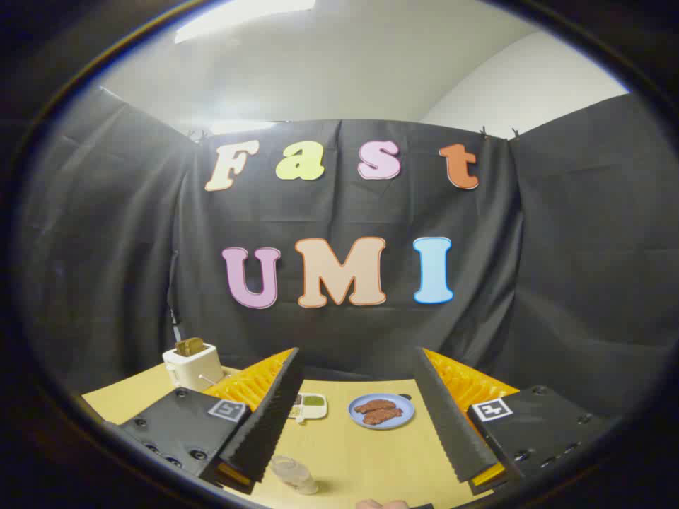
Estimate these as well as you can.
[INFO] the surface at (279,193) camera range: 998 millimeters.
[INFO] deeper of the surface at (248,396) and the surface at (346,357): The surface at (346,357).
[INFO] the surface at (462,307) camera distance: 795 millimeters.
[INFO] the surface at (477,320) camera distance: 790 millimeters.
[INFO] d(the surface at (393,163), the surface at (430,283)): 617 millimeters.
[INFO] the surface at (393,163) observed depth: 946 millimeters.
